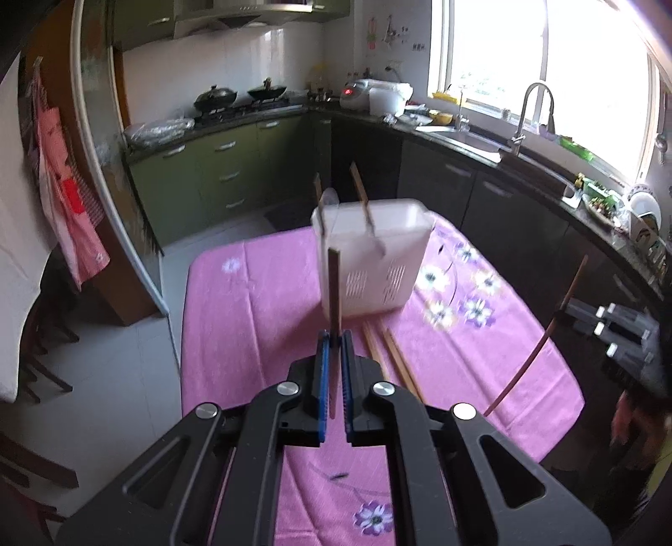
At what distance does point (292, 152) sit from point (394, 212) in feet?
5.364

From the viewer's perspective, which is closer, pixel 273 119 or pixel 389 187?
pixel 389 187

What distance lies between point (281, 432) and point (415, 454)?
0.126 feet

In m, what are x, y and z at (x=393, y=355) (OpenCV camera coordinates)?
(0.084, 0.112, 0.341)

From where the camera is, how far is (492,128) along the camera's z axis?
1074 mm

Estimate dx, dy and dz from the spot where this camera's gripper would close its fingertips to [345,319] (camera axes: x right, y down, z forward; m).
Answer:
(0.018, 0.031, 0.255)

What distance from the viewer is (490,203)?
0.815m

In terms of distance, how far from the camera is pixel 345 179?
1585mm

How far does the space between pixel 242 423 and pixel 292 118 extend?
186.7cm

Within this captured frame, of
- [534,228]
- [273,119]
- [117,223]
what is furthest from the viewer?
[273,119]

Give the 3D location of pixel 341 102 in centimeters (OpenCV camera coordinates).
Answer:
(5.2, -110.5, 138.8)

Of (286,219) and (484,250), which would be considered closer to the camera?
(484,250)

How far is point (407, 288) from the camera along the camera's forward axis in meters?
0.366

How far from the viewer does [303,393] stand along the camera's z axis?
80 millimetres

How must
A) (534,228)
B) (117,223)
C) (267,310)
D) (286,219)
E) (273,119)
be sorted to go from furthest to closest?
1. (286,219)
2. (273,119)
3. (117,223)
4. (534,228)
5. (267,310)

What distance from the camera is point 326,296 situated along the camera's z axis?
34.6 centimetres

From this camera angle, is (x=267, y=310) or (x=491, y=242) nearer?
(x=267, y=310)

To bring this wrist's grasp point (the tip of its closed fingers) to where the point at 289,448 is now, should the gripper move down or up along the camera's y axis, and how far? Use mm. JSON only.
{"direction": "down", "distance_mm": 167}

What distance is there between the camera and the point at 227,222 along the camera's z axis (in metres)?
1.797

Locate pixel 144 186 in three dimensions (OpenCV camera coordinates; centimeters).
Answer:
(-119.2, -56.1, 123.9)

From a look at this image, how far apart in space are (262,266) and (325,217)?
0.210 metres

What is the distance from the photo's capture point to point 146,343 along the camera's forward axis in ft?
3.602

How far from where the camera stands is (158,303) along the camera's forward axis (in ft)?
3.829

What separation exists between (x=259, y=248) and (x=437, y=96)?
153.5 cm

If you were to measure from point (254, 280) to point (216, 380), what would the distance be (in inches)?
7.67

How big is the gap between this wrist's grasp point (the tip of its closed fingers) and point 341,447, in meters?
0.205

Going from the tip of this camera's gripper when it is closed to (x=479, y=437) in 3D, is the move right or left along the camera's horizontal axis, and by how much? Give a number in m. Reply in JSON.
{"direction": "right", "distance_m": 0.040}
